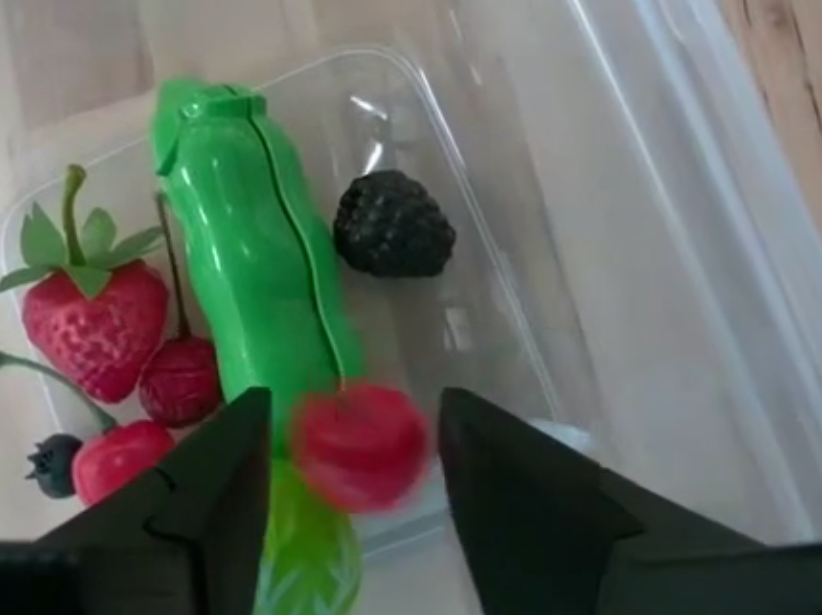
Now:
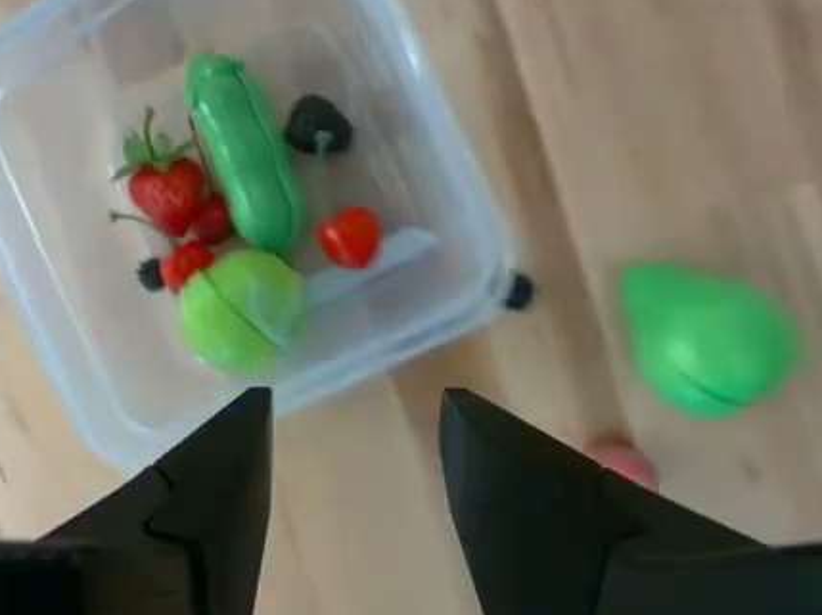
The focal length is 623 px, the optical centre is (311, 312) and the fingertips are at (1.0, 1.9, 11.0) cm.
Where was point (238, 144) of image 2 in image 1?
[243, 246]
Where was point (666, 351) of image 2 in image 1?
out of view
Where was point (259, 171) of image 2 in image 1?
[280, 298]
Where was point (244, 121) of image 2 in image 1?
[257, 204]
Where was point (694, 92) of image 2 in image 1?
out of view
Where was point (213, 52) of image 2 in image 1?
[202, 80]
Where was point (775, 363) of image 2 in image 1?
out of view
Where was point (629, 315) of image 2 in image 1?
out of view
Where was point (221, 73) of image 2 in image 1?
[223, 114]
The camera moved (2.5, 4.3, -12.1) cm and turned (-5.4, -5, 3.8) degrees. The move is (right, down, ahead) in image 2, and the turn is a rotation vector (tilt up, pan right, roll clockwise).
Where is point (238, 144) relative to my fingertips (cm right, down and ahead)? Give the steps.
Same point in image 1: (243, 246)
Lens distortion: small
With the camera's turn undone = (243, 246) rotated by (5.4, 5, -3.8) degrees = (291, 189)
Shift in x = 291 − 238 = 53 px
Pixels from centre = 291 − 311 = -20 px
Depth = (focal length × move right − pixels from centre × move ahead) ÷ shift = (623 × 2.5 − (-20) × (-12.1)) ÷ 53 = (1557.5 − 242) ÷ 53 = 1315.5 ÷ 53 = 24.8 cm
Right of the camera = (x − centre x) × depth ÷ focal length = (238 − 311) × 24.8 ÷ 623 = -2.9 cm
Down from the camera = (y − centre y) × depth ÷ focal length = (144 − 312) × 24.8 ÷ 623 = -6.7 cm
Offset = (right, down, depth) − fingertips = (-2.9, -6.7, 24.8) − (1.0, 1.9, 11.0) = (-3.9, -8.6, 13.8) cm
If I closed now, would that point be between the fingertips? no
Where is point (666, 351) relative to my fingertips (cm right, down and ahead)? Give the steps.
Same point in image 1: out of view, so can't triangulate
Depth ≈ 20.8 cm
Right of the camera = (x − centre x) × depth ÷ focal length = (666 − 311) × 20.8 ÷ 623 = 11.9 cm
Down from the camera = (y − centre y) × depth ÷ focal length = (351 − 312) × 20.8 ÷ 623 = 1.3 cm
Offset = (right, down, depth) − fingertips = (11.9, 1.3, 20.8) − (1.0, 1.9, 11.0) = (10.9, -0.6, 9.8) cm
If I closed now, would that point be between the fingertips? no
